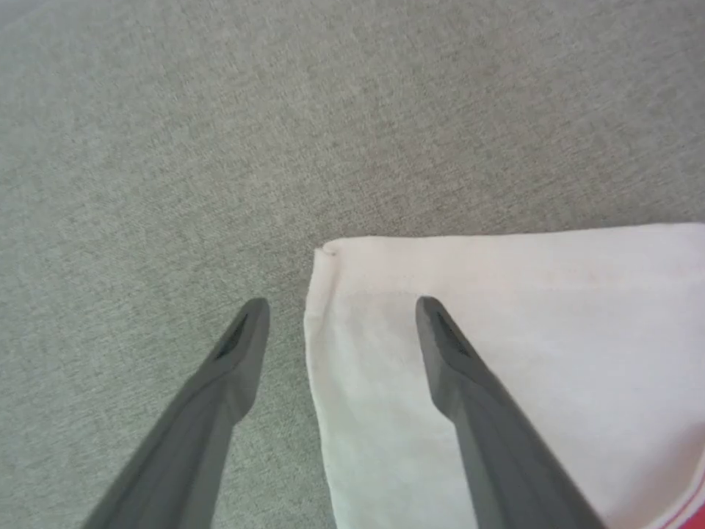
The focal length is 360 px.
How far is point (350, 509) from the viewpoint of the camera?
0.12m

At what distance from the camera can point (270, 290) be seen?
126mm

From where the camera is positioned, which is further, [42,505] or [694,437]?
[42,505]

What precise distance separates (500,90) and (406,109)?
34 mm

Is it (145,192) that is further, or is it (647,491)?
(145,192)

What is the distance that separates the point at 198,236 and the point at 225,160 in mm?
29

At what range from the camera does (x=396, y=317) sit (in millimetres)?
121

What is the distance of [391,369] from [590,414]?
0.212ft

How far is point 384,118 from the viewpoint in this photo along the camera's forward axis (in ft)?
0.42

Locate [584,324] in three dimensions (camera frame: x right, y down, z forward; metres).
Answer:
(0.075, 0.020, 0.115)

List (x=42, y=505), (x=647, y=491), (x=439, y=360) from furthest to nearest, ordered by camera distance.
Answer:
(x=42, y=505), (x=647, y=491), (x=439, y=360)

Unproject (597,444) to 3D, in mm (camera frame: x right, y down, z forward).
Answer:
(77, 57, 111)

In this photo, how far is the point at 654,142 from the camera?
0.12 meters

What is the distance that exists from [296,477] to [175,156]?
12.1 cm

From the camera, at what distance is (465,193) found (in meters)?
0.12

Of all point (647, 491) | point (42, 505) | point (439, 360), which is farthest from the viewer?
point (42, 505)

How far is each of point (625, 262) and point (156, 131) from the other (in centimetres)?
17.2

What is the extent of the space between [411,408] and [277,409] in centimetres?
4.5

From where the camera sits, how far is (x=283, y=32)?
13.5 centimetres

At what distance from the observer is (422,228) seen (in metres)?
0.12

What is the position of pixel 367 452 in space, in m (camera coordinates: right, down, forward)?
(0.005, 0.062, 0.119)

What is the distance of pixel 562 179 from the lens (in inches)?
4.79

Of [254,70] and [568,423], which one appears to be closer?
[568,423]
